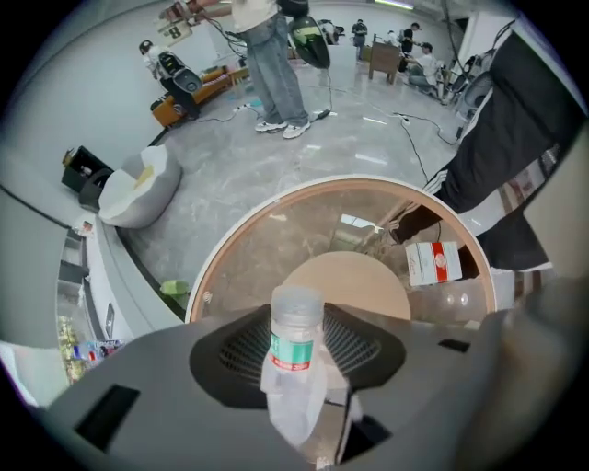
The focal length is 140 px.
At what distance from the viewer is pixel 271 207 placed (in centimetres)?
23.6

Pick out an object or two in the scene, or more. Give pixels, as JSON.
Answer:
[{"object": "bottle", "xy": [296, 361]}, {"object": "bin", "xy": [266, 243]}]

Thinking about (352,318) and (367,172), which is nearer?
(352,318)

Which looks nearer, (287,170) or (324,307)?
(324,307)

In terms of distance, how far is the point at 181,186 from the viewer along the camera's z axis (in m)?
1.00

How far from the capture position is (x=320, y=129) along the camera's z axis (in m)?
0.95

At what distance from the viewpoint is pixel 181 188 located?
0.99 m

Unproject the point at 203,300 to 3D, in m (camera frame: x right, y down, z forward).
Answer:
(-0.154, 0.108, 0.199)

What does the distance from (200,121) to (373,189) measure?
2.55 meters

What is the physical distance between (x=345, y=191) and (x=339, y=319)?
0.23 m

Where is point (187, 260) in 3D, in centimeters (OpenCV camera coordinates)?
(-67.3, 15.1, 73.9)

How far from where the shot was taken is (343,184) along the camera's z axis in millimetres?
242

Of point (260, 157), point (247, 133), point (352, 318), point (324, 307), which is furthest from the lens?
point (247, 133)

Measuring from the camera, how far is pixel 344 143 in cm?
87.1

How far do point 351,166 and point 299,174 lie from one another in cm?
33.6

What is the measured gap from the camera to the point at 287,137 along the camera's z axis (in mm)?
941

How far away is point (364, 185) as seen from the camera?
0.780 ft

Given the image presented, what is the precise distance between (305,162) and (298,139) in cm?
27.9
